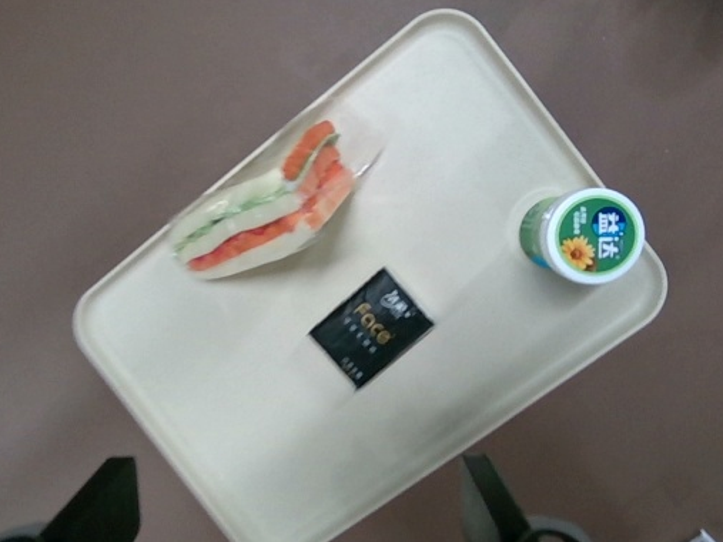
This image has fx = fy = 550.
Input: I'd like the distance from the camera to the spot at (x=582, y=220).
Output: 31.5 centimetres
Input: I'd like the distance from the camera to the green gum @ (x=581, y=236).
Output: 31.6 centimetres
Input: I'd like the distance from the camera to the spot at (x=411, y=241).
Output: 40.4 centimetres
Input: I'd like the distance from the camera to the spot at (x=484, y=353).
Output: 40.7 centimetres
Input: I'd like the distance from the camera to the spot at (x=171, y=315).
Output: 42.0 centimetres
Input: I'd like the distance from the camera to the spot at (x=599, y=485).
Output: 41.1 centimetres
